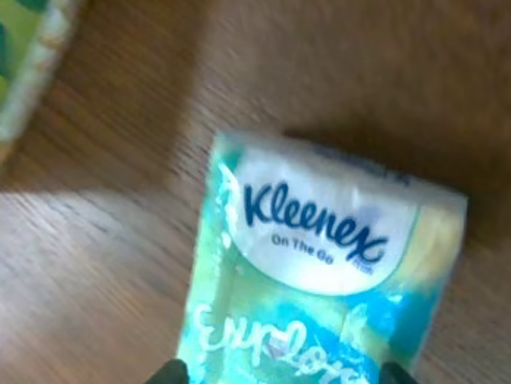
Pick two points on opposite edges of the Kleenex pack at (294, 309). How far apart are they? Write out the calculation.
Real size ≈ 4.9 cm
Opposite edges: (191, 278), (420, 348)
Size in pixels = √((420 − 191)² + (348 − 278)²) = 239 px
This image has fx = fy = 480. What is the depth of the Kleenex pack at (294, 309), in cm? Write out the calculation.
Distance from the camera = focal length × real size ÷ size in pixels = 480 × 4.9 ÷ 239 = 9.8 cm
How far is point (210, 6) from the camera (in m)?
0.123
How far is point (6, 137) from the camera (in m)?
0.129
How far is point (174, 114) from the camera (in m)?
0.134
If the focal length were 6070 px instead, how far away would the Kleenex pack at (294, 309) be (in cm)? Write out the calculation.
Distance from the camera = focal length × real size ÷ size in pixels = 6070 × 4.9 ÷ 239 = 124.4 cm
